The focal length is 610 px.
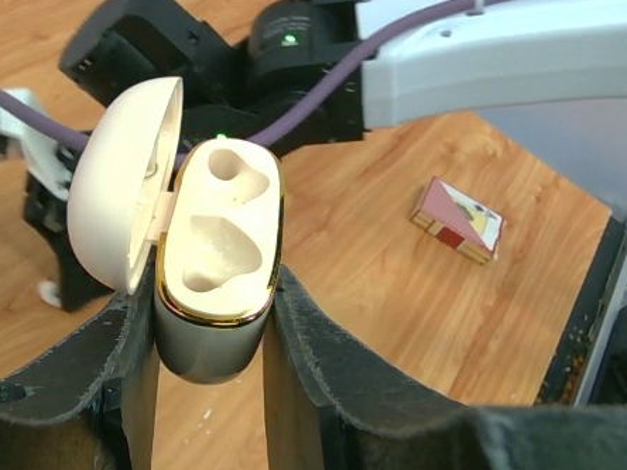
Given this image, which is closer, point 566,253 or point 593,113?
point 566,253

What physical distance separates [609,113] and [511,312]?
0.341 metres

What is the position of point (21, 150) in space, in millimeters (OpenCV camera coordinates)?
(-177, -51, 347)

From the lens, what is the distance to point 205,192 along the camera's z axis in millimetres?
123

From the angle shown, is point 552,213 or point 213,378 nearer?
point 213,378

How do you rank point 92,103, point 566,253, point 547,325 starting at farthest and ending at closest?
point 566,253
point 547,325
point 92,103

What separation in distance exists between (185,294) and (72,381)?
31mm

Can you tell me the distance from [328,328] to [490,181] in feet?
2.342

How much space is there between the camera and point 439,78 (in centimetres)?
32.6

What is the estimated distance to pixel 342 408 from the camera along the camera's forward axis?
0.070 metres

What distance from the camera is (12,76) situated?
0.573 m

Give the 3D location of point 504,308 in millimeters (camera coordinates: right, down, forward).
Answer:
(190, 73, 658)

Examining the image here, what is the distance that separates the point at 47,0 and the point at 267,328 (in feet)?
2.254

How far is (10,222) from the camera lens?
482 mm

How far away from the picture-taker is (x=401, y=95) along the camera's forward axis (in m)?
0.330

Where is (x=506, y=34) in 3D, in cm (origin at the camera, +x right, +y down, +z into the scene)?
(9.4, -9.9, 31.3)

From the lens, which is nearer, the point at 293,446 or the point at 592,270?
the point at 293,446

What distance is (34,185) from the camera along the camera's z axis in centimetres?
36.3

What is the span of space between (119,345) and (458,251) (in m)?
0.617

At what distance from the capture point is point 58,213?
1.165 ft

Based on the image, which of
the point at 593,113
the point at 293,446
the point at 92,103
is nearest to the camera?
the point at 293,446

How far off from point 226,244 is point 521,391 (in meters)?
0.546

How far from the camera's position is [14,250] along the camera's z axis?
0.469 m
